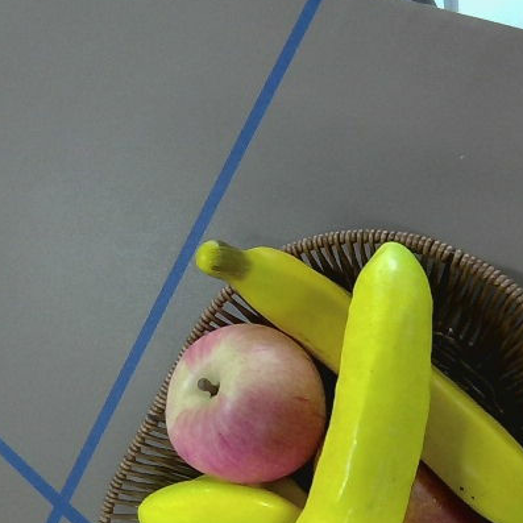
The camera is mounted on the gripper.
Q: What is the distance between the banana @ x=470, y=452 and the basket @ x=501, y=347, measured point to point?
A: 62 mm
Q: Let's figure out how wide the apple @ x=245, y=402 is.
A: 82 mm
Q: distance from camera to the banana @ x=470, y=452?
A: 268 mm
